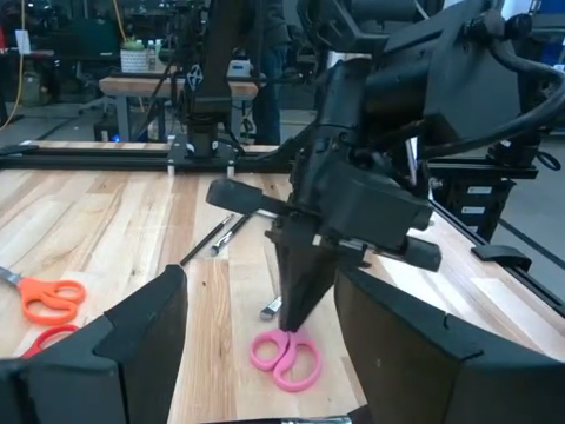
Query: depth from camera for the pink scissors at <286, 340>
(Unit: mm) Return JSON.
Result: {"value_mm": 326}
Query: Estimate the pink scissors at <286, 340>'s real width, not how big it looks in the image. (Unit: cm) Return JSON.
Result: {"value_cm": 5.9}
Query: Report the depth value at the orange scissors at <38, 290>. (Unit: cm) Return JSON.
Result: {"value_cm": 36.9}
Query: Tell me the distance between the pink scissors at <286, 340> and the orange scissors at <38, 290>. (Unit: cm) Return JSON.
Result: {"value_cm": 24.2}
